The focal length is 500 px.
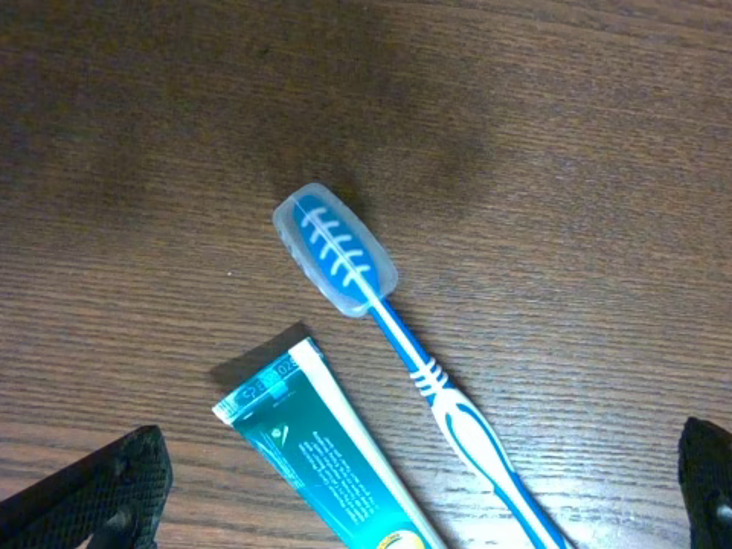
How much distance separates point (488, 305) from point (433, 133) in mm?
55

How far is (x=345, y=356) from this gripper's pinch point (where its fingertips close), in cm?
6.2

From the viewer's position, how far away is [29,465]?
0.519 ft

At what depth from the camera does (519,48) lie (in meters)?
0.143

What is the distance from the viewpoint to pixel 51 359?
0.154 meters

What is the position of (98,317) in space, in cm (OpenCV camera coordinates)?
(-7.9, 1.3, 15.2)

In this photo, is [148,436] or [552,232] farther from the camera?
[552,232]

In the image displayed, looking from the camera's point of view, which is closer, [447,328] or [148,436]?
[148,436]

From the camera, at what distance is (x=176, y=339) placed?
153 millimetres

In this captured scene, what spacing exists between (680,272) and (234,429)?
0.497 feet

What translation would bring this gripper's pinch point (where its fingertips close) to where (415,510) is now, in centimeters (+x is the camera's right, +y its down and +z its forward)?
(0.8, 3.8, 5.6)

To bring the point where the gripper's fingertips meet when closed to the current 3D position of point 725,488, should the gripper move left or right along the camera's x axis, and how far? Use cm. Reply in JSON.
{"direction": "right", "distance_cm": 4.7}

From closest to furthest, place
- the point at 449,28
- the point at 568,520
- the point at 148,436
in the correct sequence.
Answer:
the point at 148,436
the point at 449,28
the point at 568,520

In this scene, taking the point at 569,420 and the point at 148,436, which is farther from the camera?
the point at 569,420

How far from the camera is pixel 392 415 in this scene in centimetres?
15.8

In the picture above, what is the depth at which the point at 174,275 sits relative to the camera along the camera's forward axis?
0.151 meters

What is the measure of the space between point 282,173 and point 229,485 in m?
0.099

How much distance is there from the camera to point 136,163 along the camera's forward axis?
0.479 feet

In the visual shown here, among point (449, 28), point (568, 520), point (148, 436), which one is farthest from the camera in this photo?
point (568, 520)

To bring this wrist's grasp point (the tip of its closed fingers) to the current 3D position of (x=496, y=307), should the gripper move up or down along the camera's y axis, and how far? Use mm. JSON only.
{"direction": "up", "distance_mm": 24}

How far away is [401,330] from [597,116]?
89 millimetres

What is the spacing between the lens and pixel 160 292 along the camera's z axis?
151 mm

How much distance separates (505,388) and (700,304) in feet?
0.233

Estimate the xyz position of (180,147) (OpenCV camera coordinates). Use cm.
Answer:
(-5.3, -3.6, 14.6)

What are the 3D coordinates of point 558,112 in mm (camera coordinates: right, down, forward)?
(59, -49, 146)

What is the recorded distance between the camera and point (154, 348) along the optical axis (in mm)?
154

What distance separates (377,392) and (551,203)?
0.080m
